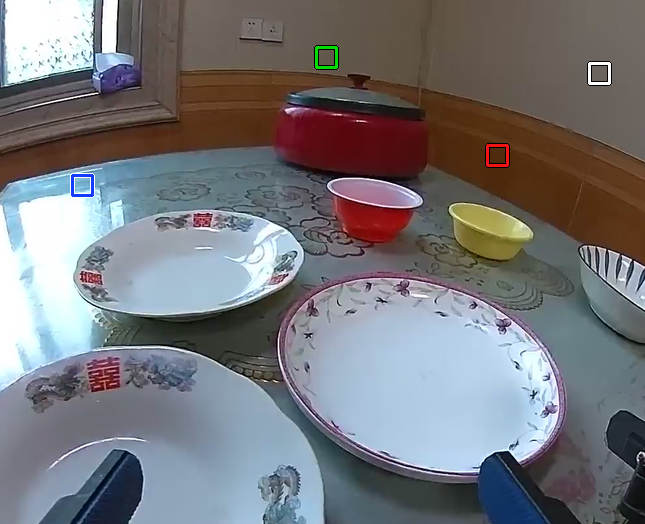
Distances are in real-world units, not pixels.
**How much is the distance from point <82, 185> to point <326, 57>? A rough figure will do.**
I'd say 1.2 m.

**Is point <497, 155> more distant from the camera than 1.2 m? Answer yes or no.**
Yes

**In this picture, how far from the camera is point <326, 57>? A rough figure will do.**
It's 1.5 m away.

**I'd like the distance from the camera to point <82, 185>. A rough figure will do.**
Roughly 0.6 m.

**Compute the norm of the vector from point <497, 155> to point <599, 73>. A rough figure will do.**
Estimated: 0.6 m.

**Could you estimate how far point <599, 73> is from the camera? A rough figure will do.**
About 1.1 m from the camera.

